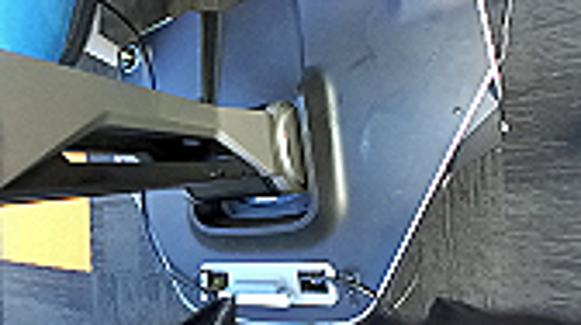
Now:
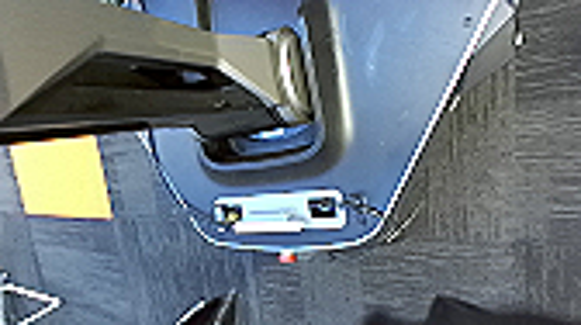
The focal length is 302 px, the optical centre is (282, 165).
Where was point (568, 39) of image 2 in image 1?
[551, 128]
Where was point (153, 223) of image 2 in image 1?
[134, 279]
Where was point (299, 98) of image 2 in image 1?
[293, 168]
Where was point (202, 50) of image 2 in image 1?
[202, 122]
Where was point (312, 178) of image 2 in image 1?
[304, 248]
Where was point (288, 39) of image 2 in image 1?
[288, 112]
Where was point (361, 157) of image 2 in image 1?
[354, 231]
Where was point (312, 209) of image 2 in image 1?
[302, 281]
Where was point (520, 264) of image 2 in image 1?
out of view
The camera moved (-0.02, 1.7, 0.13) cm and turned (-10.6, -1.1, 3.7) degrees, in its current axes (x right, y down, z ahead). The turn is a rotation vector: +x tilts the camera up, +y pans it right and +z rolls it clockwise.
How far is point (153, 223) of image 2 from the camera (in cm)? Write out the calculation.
Match in image 1: (134, 279)
Lens distortion: small
Without the rotation = (134, 279) rotated by (10.6, 1.1, -3.7) degrees = (154, 226)
Disparity in y = 226 − 223 = 3 px, too small to triangulate
Estimated depth ≈ 102.5 cm
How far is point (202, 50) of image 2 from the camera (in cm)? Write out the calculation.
Match in image 1: (202, 122)
Lens distortion: small
Without the rotation = (202, 122) rotated by (10.6, 1.1, -3.7) degrees = (200, 69)
Disparity in y = 69 − 50 = 19 px
Pixels from centre = 69 − 165 = -96 px
Depth = (focal length × move down − pixels from centre × move ahead) ÷ disparity = (302 × 1.7 − (-96) × 0.13) ÷ 19 = (513.4 − (-12.48)) ÷ 19 = 525.88 ÷ 19 = 27.7 cm
